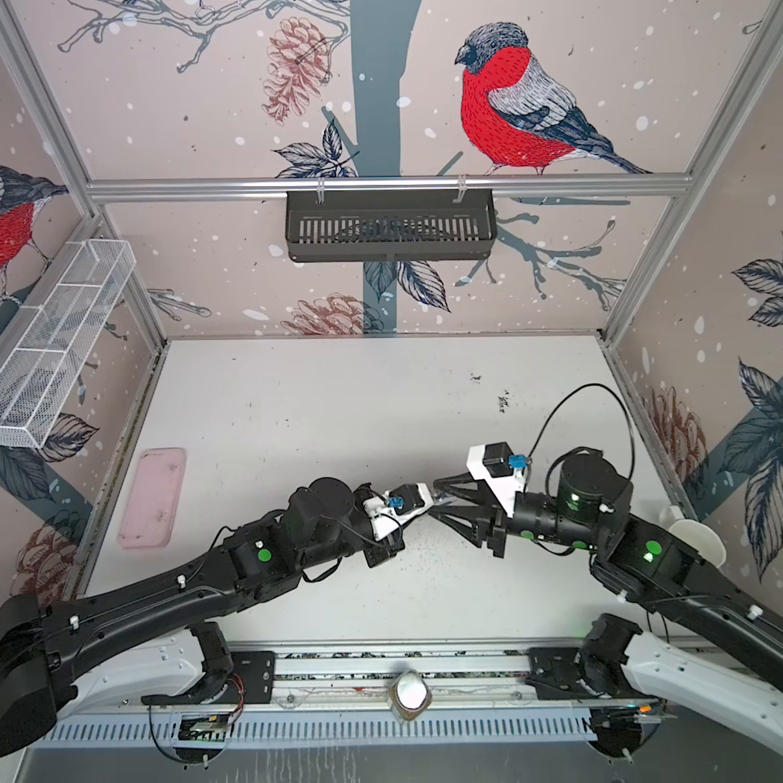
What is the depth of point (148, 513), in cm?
91.3
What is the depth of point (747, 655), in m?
0.462
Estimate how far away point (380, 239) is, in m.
1.093
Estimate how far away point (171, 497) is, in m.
0.940
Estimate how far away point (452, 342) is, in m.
1.282
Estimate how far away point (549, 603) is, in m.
0.831
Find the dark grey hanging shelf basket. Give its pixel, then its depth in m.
(321, 225), 0.973 m
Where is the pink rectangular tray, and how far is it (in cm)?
(148, 519), 90.3 cm
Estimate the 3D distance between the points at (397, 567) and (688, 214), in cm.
92.6
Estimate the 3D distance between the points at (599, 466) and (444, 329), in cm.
79.1
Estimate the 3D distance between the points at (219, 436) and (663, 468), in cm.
98.4
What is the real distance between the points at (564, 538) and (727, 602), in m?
0.156
